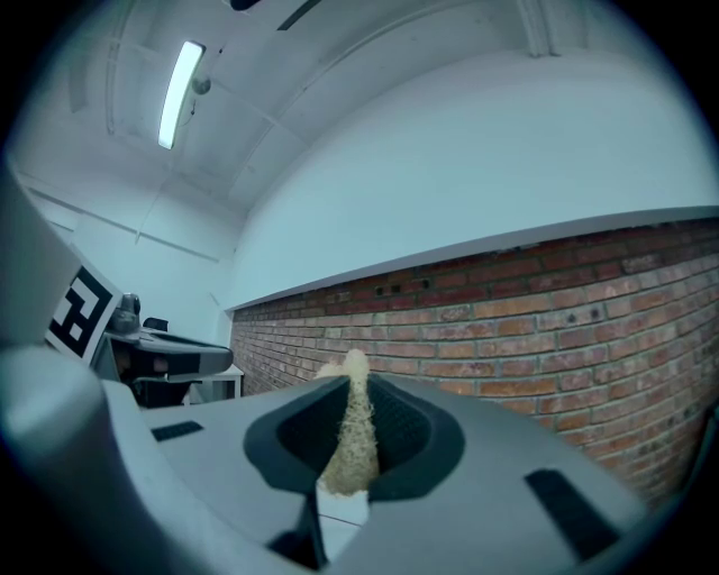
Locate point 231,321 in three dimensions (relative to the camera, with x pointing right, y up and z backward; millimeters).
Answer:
(-1771, -425, -2005)

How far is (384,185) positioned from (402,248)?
0.322 metres

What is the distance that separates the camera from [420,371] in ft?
1.696

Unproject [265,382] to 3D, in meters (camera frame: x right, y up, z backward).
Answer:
(-0.712, -0.687, -1.093)

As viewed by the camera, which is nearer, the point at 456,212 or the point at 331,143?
the point at 456,212

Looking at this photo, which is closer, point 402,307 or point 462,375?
point 462,375

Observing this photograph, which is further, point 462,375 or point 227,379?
point 227,379

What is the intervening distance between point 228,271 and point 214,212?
0.986 metres

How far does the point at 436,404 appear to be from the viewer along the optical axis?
0.066m

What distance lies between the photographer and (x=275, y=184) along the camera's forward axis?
1.802 m

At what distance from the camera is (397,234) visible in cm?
53.8

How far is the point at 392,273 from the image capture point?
26.67 inches

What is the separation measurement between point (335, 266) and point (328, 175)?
2.311 ft

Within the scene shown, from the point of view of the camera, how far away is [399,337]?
59.4 centimetres

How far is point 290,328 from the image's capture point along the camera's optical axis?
103.1 cm

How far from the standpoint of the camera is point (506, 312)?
407 mm

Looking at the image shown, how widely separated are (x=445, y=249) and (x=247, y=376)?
71.28 inches

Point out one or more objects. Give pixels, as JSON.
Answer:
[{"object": "scrubber", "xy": [354, 434]}]
